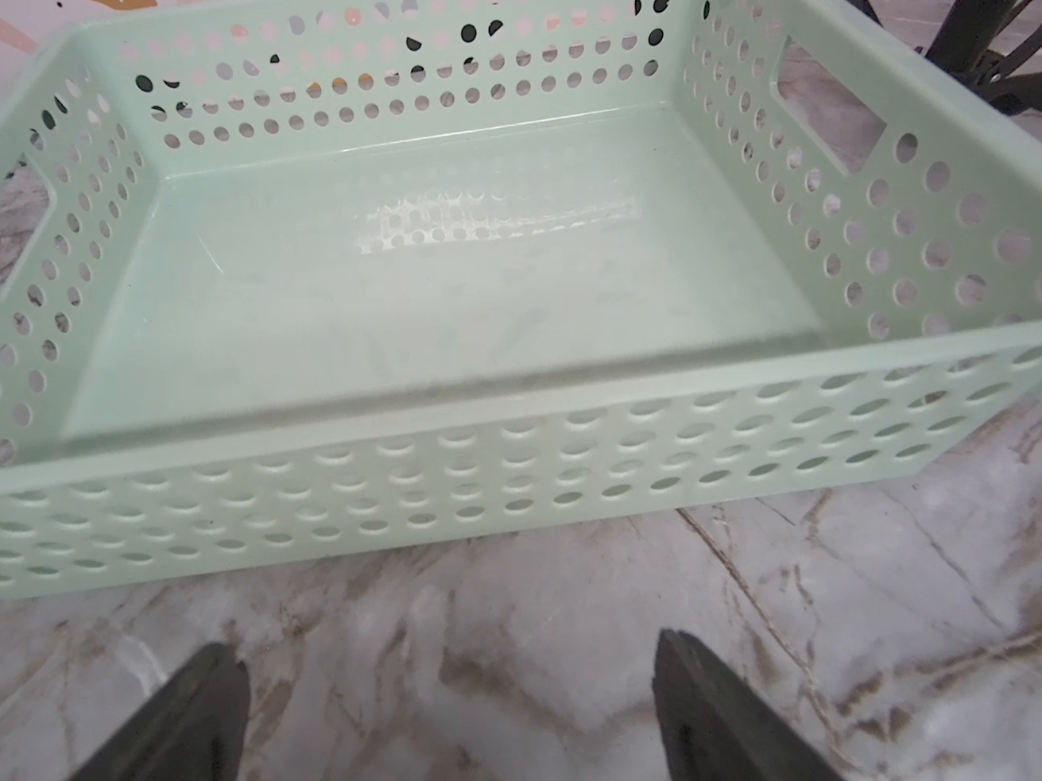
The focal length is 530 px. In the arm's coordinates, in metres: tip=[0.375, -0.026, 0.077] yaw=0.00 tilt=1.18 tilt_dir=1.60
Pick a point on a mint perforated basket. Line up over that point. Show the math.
Mint perforated basket: at (458, 260)
Where the gripper would land: (474, 721)
Error right in the image: about -0.003 m
Error up in the image: about 0.170 m
Image right, in the arm's axes = (cos(yaw), sin(yaw)) = (cos(0.00), sin(0.00)) = (1.000, 0.000)
Image up, in the arm's axes = (-sin(yaw), cos(yaw)) = (0.000, 1.000)
Move = error right * image right + error up * image up = -0.003 * (1.000, 0.000) + 0.170 * (0.000, 1.000) = (-0.003, 0.170) m
Target = tip + move = (0.375, -0.026) + (-0.003, 0.170) = (0.372, 0.144) m
Distance to move = sqrt((-0.003)^2 + 0.170^2) = 0.170 m
Lined up already (within 0.02 m)? 0.170 >= 0.02, so no
